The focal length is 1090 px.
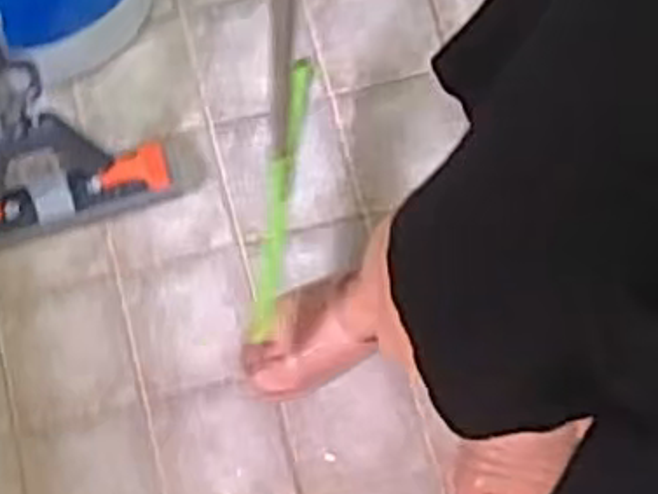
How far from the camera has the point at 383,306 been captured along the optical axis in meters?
1.169

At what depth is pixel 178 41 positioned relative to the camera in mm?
1291

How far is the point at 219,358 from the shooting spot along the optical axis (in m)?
1.241

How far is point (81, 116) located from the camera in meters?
1.238

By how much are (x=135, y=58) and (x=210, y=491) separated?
1.656 feet

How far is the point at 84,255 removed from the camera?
4.134ft

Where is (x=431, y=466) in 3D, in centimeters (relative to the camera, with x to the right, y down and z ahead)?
(10.8, 23.9, 123.0)

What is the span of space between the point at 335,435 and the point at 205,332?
0.606ft

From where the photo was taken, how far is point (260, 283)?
4.143ft

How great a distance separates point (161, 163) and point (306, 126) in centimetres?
19.0

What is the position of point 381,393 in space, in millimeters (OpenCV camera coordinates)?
(55, 162, 1241)

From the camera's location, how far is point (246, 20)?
131.5cm

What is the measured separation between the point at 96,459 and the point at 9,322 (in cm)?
18.9

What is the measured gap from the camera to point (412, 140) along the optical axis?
4.297 feet

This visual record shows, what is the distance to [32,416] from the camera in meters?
1.210

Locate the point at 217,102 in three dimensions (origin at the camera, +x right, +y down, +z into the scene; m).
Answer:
(-0.136, -0.176, 1.303)
